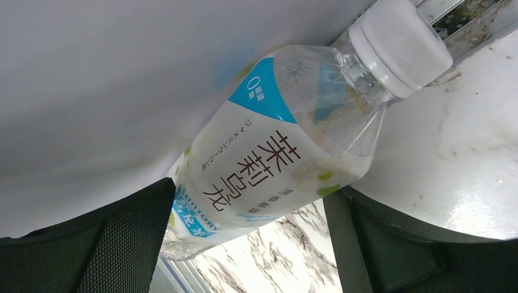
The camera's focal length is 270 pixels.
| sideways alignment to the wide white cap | Right by 5 cm. |
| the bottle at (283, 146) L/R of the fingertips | Right. |
